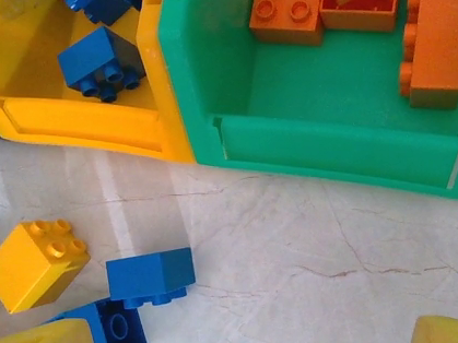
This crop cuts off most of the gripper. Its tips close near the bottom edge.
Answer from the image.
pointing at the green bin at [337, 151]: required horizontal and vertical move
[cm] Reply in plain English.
For a straight-on approach to the green bin at [337, 151], shift the end effector 3.3 cm to the right and 1.0 cm up.

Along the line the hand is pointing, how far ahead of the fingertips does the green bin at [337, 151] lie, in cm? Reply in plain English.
The approach depth from the fingertips to the green bin at [337, 151] is about 8.3 cm.

